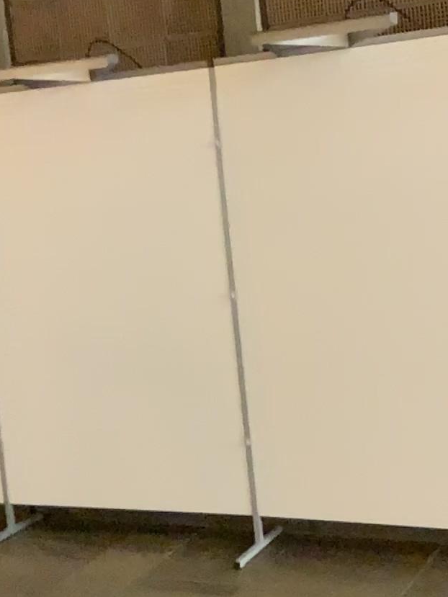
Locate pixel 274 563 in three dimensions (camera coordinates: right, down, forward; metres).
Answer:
(0.20, 1.02, 4.46)

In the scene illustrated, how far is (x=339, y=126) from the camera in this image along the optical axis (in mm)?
4212

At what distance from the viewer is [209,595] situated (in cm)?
421

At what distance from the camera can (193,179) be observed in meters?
4.51

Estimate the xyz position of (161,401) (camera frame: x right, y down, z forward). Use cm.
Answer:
(-26, 42, 475)

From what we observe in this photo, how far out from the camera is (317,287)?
14.3 feet

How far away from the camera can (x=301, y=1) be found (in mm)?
4461

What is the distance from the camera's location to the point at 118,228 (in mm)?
4700

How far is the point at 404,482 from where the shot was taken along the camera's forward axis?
14.2 feet

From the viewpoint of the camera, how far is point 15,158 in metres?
4.87

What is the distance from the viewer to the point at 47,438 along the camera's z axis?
198 inches
